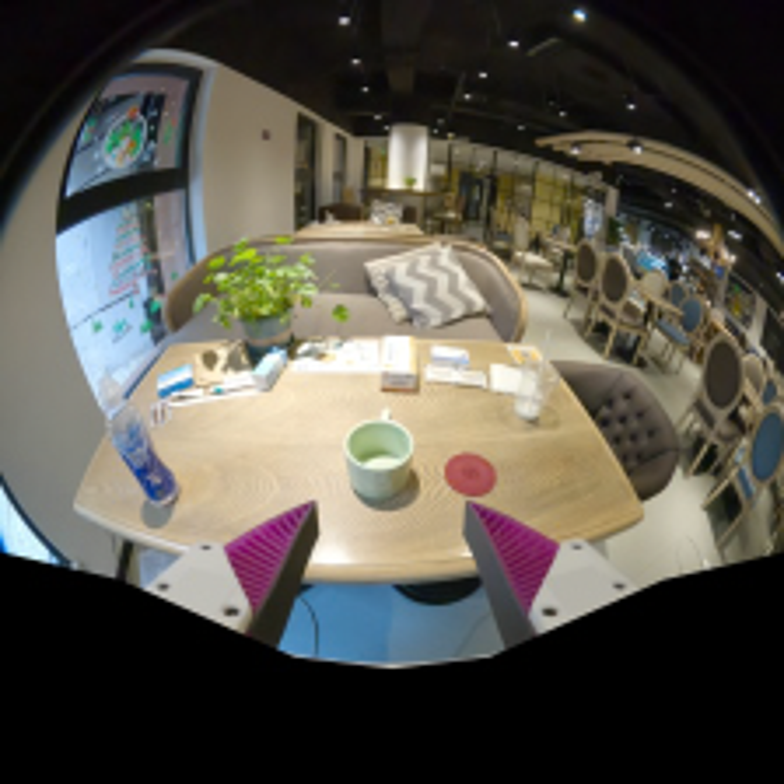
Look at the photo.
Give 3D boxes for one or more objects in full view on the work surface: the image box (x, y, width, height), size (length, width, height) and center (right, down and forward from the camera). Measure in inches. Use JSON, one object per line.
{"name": "light green mug", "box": [343, 410, 70, 90], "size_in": [4.2, 4.0, 3.2], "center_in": [-0.8, 4.1, 18.1]}

